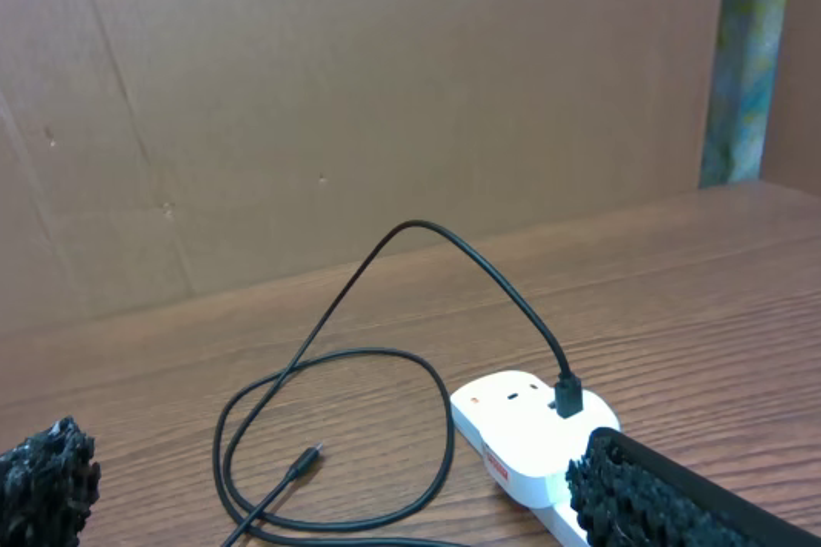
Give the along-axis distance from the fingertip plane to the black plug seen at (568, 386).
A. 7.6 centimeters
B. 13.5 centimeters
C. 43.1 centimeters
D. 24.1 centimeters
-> B
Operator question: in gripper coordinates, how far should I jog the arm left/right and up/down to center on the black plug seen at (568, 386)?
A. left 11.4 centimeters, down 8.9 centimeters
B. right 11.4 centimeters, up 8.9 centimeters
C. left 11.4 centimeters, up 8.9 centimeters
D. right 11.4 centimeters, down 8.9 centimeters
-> D
